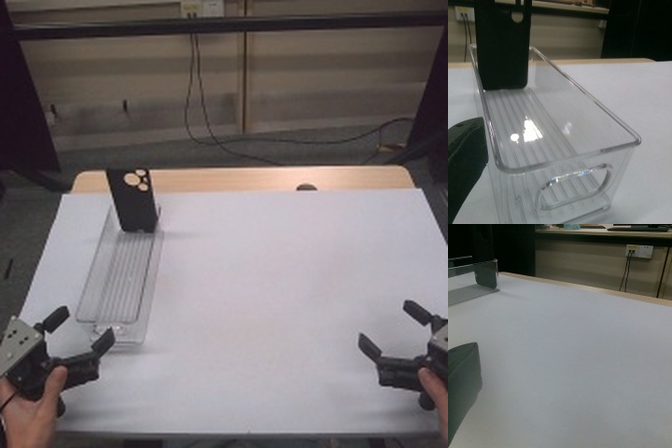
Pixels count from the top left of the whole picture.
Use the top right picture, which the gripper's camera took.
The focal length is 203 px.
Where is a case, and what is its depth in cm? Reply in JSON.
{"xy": [502, 44], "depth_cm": 30.5}
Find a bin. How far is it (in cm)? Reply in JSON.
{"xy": [550, 135], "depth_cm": 25.6}
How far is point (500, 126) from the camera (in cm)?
26.2
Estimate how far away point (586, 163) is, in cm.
12.9
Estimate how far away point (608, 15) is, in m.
1.38
